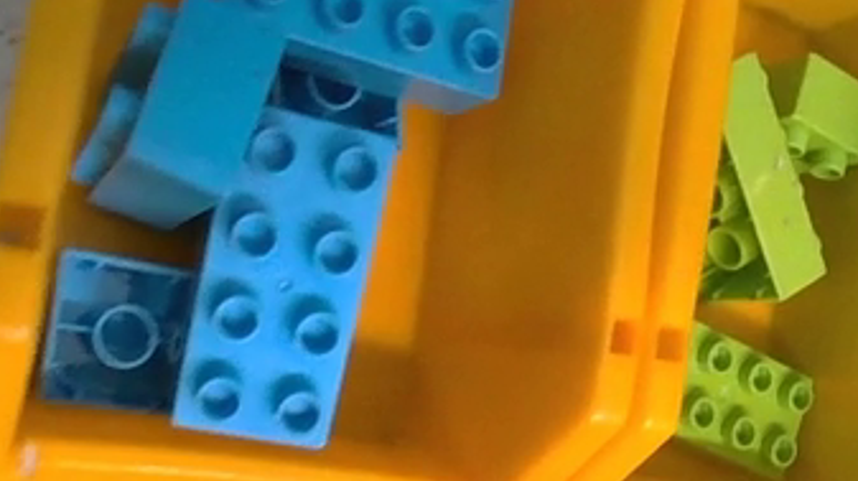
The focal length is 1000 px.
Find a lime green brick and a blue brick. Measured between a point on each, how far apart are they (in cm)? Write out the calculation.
Lime green brick: pixel (744, 405), depth ≈ 27.6 cm
Blue brick: pixel (299, 220), depth ≈ 19.0 cm
Difference across the image ≈ 12.7 cm
Depth difference = 27.6 - 19.0 = 8.6 cm
Total distance = sqrt(difference across the image^2 + depth difference^2) = sqrt(12.7^2 + 8.6^2) = 15.3 cm
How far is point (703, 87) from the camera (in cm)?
19.3
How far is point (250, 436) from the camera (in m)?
0.20
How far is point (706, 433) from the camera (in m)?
0.27
